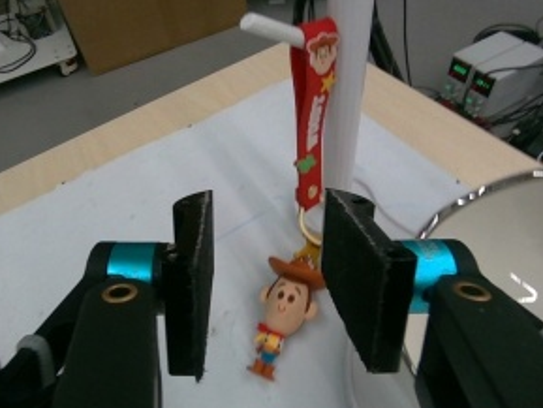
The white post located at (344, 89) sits 22 cm from the camera.
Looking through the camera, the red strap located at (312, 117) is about 22 cm away.
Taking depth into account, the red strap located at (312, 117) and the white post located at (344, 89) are 2 cm apart.
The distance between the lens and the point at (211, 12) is 174 cm.
